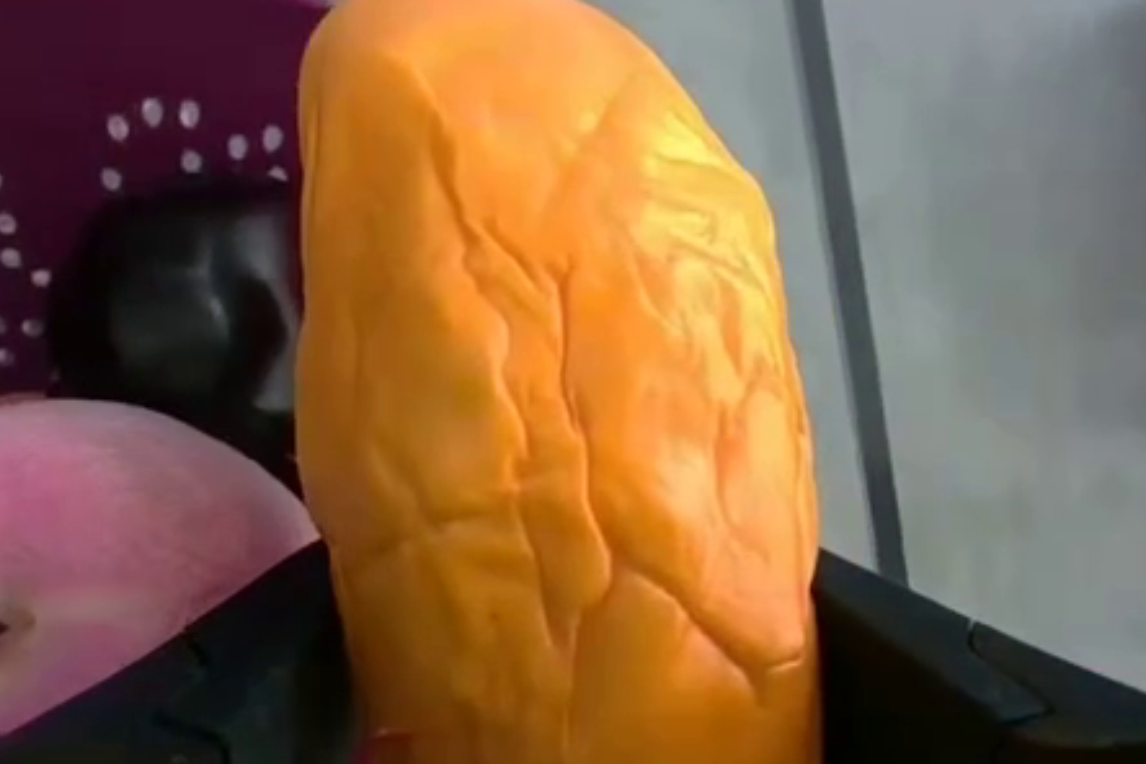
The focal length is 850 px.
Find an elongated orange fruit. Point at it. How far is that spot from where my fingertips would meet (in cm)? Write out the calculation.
Where the fingertips would meet: at (573, 567), depth ~ 10.9 cm
Elongated orange fruit: at (561, 491), depth ~ 7.3 cm
Ahead = object depth - fingertip depth = 7.3 - 10.9 = -3.6 cm
Right of the fingertips ~ -0.5 cm
Down from the fingertips ~ -1.3 cm
Total distance = sqrt(ahead**2 + right**2 + down**2) = sqrt((-3.6)**2 + (-0.5)**2 + (-1.3)**2) = 3.9 cm
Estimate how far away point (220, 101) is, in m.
0.142
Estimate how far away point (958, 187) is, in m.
1.719
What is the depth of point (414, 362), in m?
0.075
